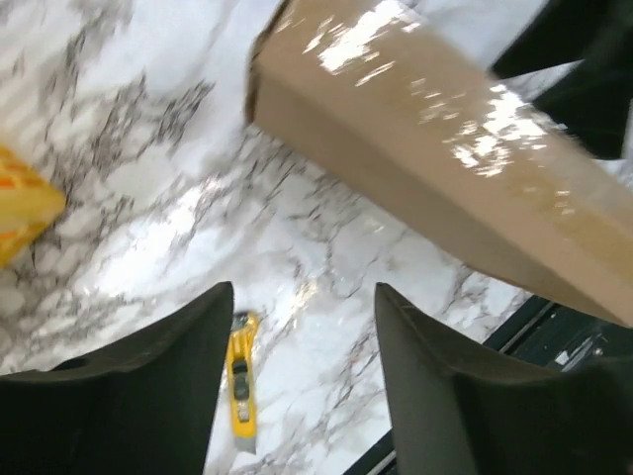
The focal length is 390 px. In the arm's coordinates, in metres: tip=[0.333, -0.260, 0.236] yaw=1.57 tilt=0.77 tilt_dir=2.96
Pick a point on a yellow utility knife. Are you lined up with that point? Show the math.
Yellow utility knife: at (244, 326)
Going straight down, the gripper lands at: (270, 235)
Gap right in the picture ≈ -0.026 m
Gap up in the picture ≈ -0.085 m
Picture right, in the arm's axes = (cos(yaw), sin(yaw)) = (cos(1.57), sin(1.57)) = (0.001, 1.000)
Picture up, in the arm's axes = (-sin(yaw), cos(yaw)) = (-1.000, 0.001)
Move = gap right × picture right + gap up × picture up = -0.026 × (0.001, 1.000) + (-0.085) × (-1.000, 0.001) = (0.085, -0.026) m
Target = tip + move = (0.333, -0.260) + (0.085, -0.026) = (0.418, -0.286) m
Distance to move = √(0.085² + (-0.026)²) = 0.089 m
Lined up (within 0.02 m)? 0.089 ≥ 0.02, so no
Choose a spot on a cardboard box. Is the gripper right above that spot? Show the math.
Cardboard box: at (357, 84)
Going straight down, the gripper lands at: (270, 235)
Gap right in the picture ≈ 0.029 m
Gap up in the picture ≈ 0.085 m
Picture right, in the arm's axes = (cos(yaw), sin(yaw)) = (cos(1.57), sin(1.57)) = (0.001, 1.000)
Picture up, in the arm's axes = (-sin(yaw), cos(yaw)) = (-1.000, 0.001)
Move = gap right × picture right + gap up × picture up = 0.029 × (0.001, 1.000) + 0.085 × (-1.000, 0.001) = (-0.085, 0.029) m
Target = tip + move = (0.333, -0.260) + (-0.085, 0.029) = (0.248, -0.231) m
Distance to move = √((-0.085)² + 0.029²) = 0.090 m
Lined up (within 0.02 m)? 0.090 ≥ 0.02, so no
